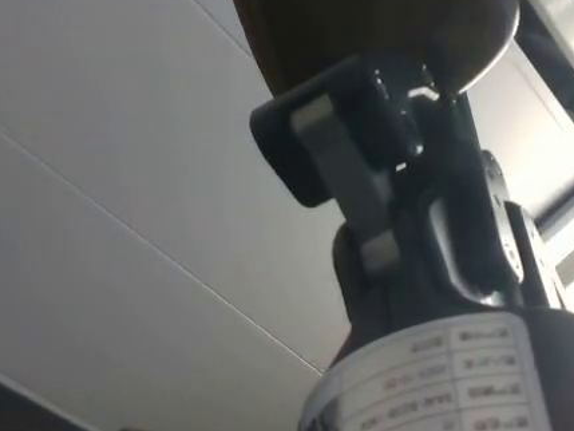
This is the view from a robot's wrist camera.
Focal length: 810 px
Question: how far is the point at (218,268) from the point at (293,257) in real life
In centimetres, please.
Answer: 14

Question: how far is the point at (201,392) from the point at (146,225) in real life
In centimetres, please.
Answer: 48

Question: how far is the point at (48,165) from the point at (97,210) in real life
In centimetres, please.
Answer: 12

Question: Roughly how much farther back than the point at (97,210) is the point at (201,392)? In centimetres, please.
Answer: 38

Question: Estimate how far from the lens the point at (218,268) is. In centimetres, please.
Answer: 147

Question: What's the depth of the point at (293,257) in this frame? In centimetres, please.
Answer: 150

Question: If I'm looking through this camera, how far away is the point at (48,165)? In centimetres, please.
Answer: 122

